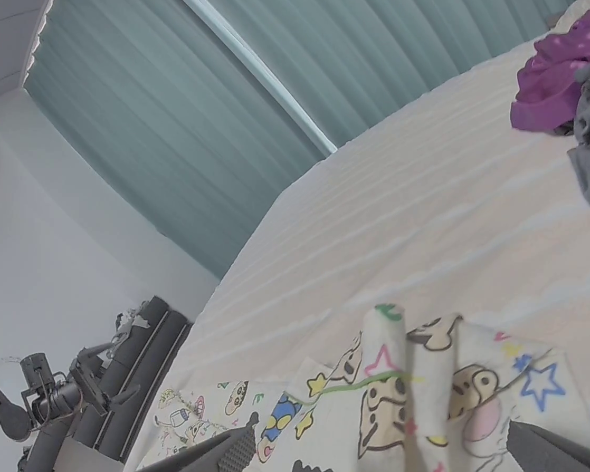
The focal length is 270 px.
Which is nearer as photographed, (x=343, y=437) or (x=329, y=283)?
(x=343, y=437)

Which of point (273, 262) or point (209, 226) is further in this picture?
point (209, 226)

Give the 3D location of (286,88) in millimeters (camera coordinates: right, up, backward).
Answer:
(-81, 823, -1509)

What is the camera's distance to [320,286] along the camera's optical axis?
36.1cm

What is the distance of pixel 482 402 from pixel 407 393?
0.168ft

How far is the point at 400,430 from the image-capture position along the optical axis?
0.09m

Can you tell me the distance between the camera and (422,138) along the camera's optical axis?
1.790 ft

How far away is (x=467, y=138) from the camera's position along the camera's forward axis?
38.7cm

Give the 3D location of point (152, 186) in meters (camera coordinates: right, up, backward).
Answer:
(-1.122, 0.406, -2.156)

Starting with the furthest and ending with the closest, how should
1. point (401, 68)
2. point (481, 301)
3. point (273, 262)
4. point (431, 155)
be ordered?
point (401, 68) → point (273, 262) → point (431, 155) → point (481, 301)

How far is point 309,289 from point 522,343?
0.977 ft

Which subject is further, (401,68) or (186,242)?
(186,242)

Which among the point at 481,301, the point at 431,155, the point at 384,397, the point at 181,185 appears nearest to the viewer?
the point at 384,397

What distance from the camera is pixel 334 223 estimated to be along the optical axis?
515mm

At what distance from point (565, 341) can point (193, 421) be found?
1.453 ft

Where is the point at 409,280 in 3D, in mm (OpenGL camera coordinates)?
(105, -39, -235)

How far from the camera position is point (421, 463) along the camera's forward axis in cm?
8.4

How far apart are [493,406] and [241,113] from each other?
184.0 cm

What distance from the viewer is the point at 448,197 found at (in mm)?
293

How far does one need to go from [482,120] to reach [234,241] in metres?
2.11

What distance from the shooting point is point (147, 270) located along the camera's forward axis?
2.17 metres

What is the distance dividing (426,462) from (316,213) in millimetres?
596

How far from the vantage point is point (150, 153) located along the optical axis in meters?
1.99
